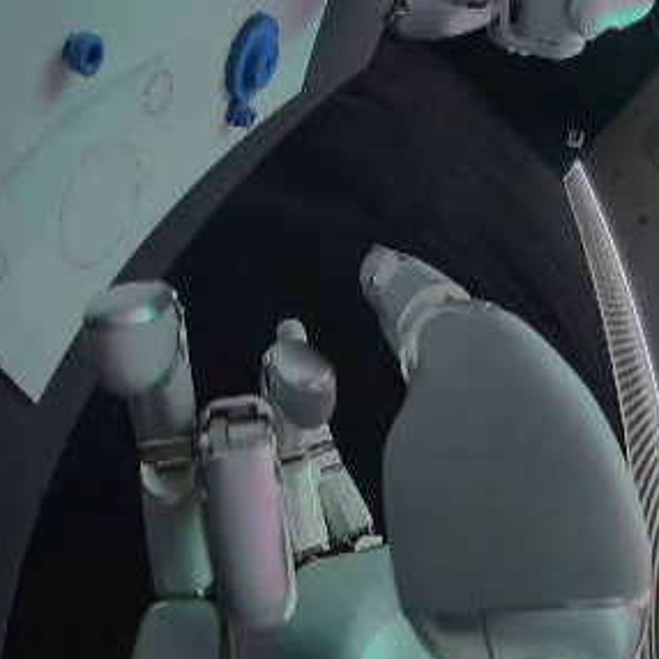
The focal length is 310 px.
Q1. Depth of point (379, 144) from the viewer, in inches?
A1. roughly 45.0in

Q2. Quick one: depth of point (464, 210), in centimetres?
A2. roughly 119.8cm

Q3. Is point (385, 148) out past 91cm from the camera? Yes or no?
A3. yes

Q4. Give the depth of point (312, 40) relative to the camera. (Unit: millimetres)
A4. roughly 326mm

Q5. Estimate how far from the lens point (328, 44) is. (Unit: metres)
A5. roughly 0.390m

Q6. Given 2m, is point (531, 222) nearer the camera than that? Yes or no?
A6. yes

